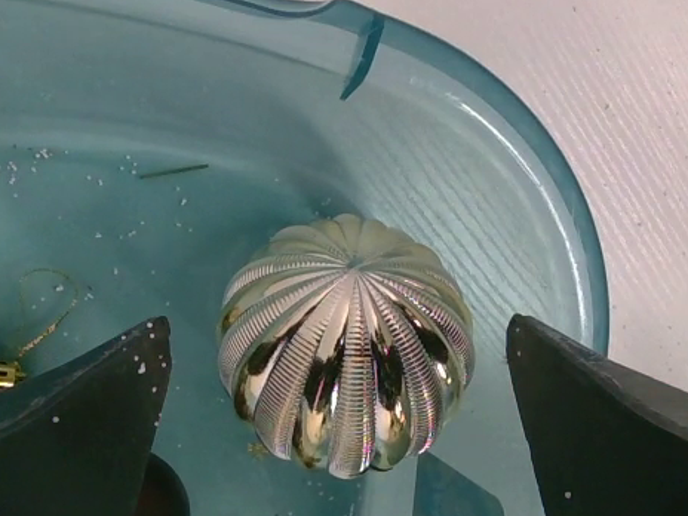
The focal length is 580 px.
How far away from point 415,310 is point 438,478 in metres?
0.075

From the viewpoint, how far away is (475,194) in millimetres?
155

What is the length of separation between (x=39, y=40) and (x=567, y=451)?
0.471 feet

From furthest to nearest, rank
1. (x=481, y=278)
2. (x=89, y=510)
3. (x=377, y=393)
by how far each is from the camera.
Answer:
(x=481, y=278) → (x=377, y=393) → (x=89, y=510)

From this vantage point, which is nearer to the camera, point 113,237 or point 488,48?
point 113,237

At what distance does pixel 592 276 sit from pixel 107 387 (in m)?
0.119

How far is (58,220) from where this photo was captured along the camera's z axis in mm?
190

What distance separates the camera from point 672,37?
244mm

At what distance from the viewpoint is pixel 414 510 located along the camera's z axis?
0.204 m

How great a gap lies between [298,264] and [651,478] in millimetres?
96

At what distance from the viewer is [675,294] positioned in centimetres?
25.4

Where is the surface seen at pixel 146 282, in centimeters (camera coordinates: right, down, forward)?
(-6.8, 0.8, 19.8)

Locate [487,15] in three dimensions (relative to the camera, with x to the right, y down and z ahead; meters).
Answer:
(0.055, -0.094, 0.224)

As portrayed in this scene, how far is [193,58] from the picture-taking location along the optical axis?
0.437 feet

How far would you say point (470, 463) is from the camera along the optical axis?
0.236m

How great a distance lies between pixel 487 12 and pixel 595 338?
0.451 ft

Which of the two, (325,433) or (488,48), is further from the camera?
(488,48)

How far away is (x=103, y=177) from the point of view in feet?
0.631

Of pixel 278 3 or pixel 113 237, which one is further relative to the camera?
pixel 113 237

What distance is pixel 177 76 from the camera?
0.469ft

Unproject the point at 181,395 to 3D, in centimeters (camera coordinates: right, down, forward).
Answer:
(-5.7, 4.8, 20.3)

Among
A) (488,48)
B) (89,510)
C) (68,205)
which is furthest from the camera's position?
(488,48)

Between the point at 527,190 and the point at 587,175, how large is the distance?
107 millimetres
